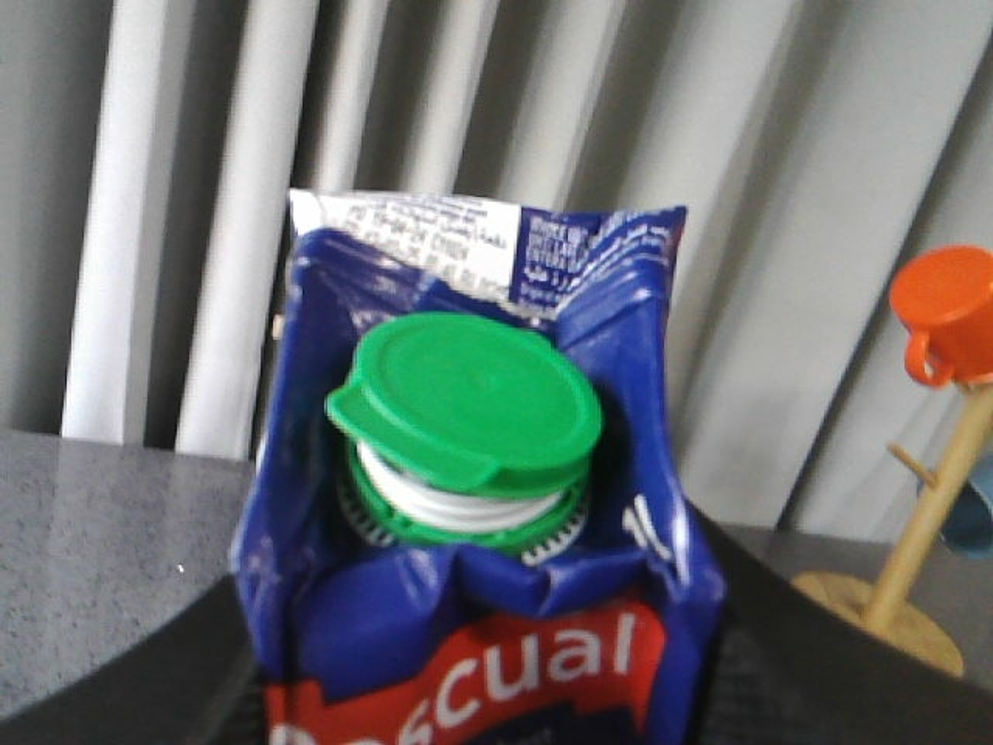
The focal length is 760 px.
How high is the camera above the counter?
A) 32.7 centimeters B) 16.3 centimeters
A) 32.7 centimeters
